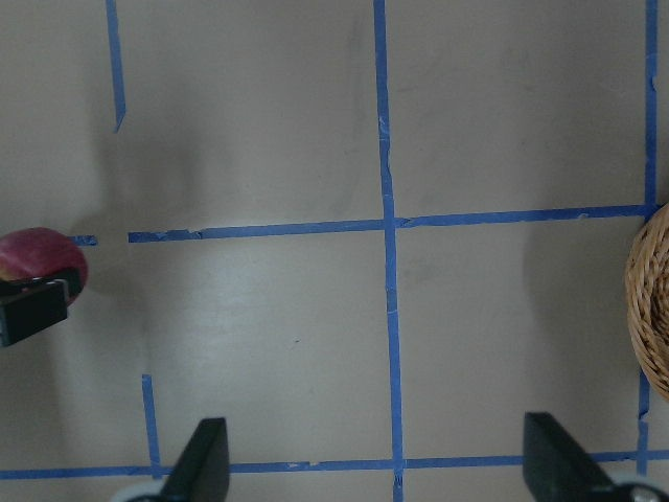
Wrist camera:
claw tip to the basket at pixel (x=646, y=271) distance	12.4 inches
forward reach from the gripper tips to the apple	8.7 inches
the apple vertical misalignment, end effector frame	up by 1.2 inches
